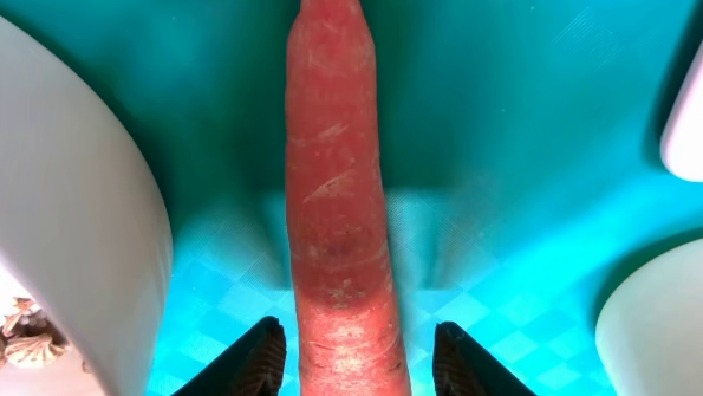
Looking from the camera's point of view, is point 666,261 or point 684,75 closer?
point 684,75

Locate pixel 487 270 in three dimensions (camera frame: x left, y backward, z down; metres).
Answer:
(-0.037, -0.103, 0.020)

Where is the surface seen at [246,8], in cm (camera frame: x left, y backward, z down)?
(1.9, -7.0, -3.5)

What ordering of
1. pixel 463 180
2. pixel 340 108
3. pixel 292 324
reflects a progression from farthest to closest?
pixel 292 324 > pixel 463 180 > pixel 340 108

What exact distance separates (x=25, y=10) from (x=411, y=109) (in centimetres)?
7.4

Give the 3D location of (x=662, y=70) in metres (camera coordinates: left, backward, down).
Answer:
(-0.062, -0.075, -0.026)

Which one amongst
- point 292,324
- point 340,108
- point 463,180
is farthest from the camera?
point 292,324

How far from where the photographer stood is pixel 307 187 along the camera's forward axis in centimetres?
7.0

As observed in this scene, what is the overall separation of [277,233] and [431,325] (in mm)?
55

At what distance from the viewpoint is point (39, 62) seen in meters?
0.068

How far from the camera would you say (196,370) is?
12.6 cm

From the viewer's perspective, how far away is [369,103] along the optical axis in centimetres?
6.7

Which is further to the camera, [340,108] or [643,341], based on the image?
[643,341]

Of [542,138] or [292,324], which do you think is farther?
[292,324]

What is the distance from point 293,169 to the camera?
71mm

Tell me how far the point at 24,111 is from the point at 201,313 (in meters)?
0.071

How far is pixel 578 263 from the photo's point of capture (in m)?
0.101

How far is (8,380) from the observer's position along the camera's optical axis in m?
0.098

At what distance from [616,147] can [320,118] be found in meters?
0.067

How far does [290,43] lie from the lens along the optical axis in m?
0.065

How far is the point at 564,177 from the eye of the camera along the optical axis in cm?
8.8

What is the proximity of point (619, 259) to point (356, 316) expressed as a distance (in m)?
0.075

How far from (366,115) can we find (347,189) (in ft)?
0.044
